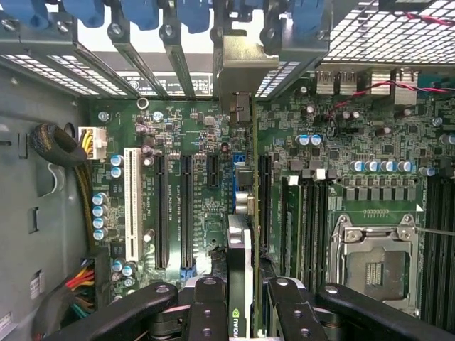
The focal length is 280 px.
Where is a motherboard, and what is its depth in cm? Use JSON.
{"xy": [345, 172], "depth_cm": 22.8}
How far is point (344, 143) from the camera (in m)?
0.227
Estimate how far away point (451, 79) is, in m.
0.219
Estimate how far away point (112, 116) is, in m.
0.216
